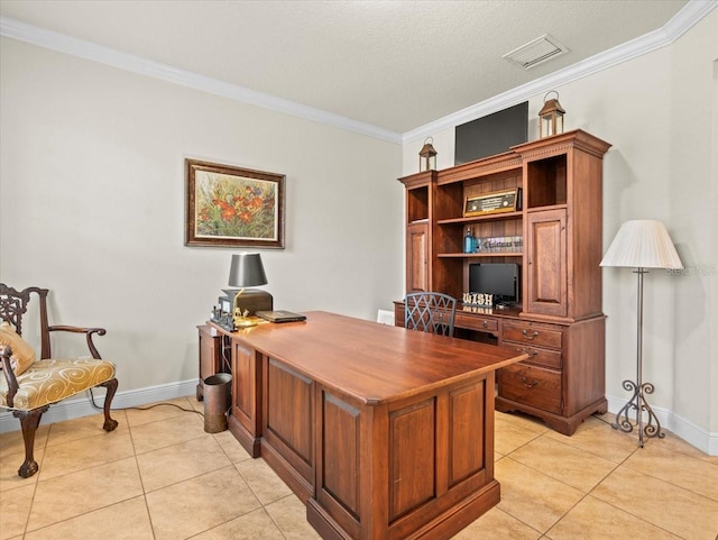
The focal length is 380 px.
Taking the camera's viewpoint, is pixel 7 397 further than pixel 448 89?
No

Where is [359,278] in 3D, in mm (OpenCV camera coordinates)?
(7, 108, 4523)

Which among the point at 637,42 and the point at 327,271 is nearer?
the point at 637,42

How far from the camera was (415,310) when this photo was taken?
10.9 feet

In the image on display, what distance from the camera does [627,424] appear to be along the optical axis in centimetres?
272

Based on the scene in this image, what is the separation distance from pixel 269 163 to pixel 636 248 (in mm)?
3170

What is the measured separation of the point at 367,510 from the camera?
1.39 metres

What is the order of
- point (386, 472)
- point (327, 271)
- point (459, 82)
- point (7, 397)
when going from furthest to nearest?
point (327, 271) > point (459, 82) > point (7, 397) > point (386, 472)

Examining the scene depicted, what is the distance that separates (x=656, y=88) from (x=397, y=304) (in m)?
2.79

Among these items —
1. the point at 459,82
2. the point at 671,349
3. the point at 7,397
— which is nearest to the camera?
the point at 7,397

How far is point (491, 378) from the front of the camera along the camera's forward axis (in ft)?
6.00

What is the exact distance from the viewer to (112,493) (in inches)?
77.4

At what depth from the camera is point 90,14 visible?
2.53 metres

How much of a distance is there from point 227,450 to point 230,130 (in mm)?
2750

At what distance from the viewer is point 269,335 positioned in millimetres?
2213

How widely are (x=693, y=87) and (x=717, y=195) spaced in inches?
30.2

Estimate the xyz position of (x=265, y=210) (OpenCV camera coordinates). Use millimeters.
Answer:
(-933, -592, 3756)

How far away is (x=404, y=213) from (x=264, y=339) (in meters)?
3.20

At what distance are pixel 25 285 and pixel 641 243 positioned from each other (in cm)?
426

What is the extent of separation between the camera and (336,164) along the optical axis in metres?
4.30

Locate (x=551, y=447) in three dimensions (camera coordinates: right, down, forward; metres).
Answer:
(1.26, 1.16, 2.47)

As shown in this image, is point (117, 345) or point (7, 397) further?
point (117, 345)

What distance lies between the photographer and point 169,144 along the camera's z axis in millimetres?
3258
